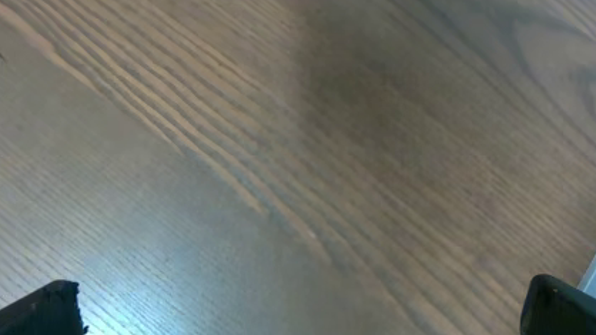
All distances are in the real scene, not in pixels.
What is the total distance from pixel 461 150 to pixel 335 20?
149 mm

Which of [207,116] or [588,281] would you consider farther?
[588,281]

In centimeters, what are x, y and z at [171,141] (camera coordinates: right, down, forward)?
(-9.5, -2.0, 34.7)

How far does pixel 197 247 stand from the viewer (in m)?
0.343

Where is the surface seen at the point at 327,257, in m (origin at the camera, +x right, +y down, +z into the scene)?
(0.022, 0.068, 0.358)

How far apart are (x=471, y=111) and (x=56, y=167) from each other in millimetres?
328

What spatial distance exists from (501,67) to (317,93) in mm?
165

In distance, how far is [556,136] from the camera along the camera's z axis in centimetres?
39.8

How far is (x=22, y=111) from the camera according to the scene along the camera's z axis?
331 mm

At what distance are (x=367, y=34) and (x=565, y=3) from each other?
192 mm

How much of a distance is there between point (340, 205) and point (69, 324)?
0.921 ft

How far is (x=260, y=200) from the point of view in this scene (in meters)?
0.353

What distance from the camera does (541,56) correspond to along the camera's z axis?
1.322ft

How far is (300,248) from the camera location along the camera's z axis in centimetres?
35.5

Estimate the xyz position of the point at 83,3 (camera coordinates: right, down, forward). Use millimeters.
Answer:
(-165, -126, 345)

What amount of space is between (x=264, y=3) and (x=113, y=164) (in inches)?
6.79

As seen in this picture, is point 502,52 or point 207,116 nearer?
point 207,116

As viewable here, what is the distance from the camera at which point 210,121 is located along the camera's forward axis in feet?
1.157

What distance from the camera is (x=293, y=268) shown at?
0.353 meters

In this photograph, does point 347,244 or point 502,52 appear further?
point 502,52

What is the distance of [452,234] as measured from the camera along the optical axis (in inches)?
14.77
